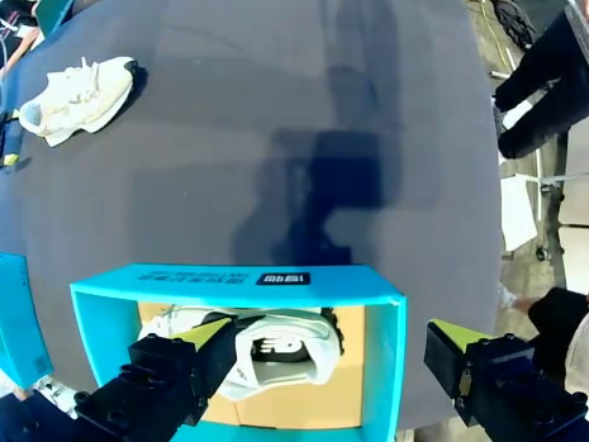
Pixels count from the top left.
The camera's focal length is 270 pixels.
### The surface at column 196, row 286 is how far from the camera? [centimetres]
25.5 cm

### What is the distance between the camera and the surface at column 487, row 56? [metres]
1.037 m

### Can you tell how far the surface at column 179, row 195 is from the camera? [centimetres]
36.3 cm

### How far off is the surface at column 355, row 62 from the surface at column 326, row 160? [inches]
6.4 in

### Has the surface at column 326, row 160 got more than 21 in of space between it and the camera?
no

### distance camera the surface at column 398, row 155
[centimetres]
34.6 cm

